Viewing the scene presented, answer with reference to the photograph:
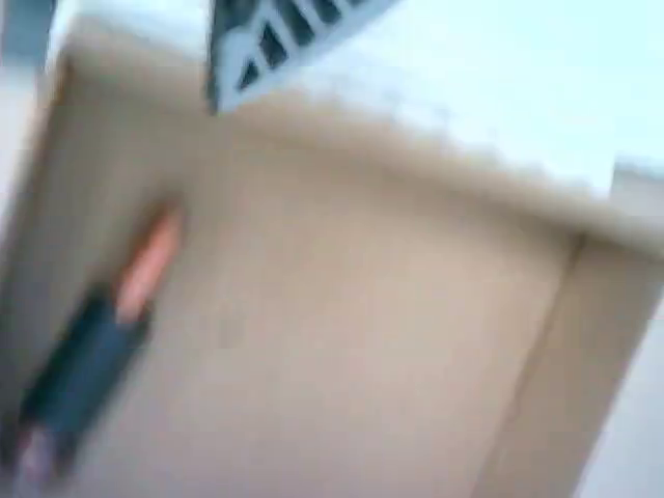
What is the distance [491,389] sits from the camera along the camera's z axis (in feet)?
0.823

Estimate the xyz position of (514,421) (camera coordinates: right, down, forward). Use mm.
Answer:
(98, 94, 246)

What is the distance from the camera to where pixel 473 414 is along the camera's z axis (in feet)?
0.814

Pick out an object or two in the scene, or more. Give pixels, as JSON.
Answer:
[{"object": "copper bolt", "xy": [146, 265]}]

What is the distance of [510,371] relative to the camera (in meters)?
0.253

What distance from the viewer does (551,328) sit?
255 millimetres

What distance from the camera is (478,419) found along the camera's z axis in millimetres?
247

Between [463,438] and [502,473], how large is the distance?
0.024 m

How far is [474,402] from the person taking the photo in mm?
250

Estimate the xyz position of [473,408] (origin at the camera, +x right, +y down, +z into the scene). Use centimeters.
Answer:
(7.8, 8.8, 24.9)

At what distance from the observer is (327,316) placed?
0.857ft

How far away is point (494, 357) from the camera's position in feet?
0.834
